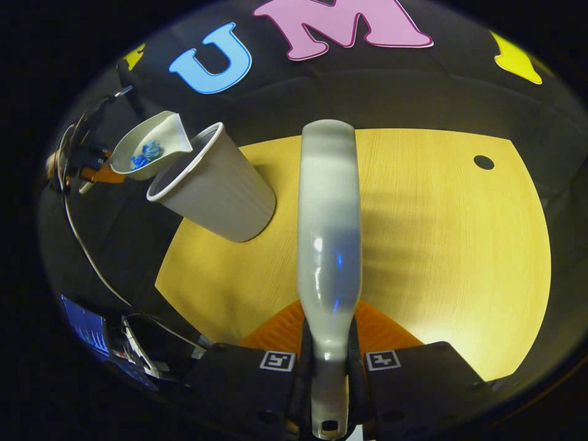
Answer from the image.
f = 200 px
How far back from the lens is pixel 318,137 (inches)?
The estimated depth of pixel 318,137 from the camera is 4.5 inches.

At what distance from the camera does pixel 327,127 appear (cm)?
From the lens, pixel 327,127 is about 11.4 centimetres away.

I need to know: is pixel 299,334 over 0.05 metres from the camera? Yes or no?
yes

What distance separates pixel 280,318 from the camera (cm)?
Pixel 280,318 sits 11.5 centimetres from the camera.

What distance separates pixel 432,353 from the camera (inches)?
Pixel 432,353 appears at a camera distance of 2.0 inches.

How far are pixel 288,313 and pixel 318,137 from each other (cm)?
The estimated distance from pixel 318,137 to pixel 288,313 is 13.2 centimetres.

